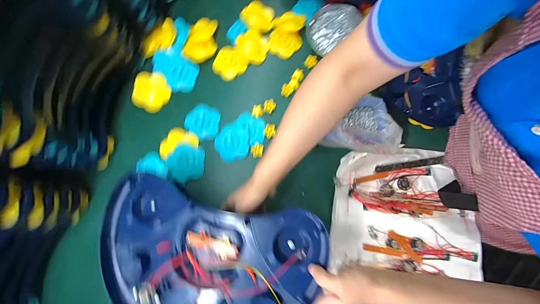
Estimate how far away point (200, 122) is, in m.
0.540
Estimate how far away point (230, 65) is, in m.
0.573
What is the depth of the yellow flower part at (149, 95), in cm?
54.9
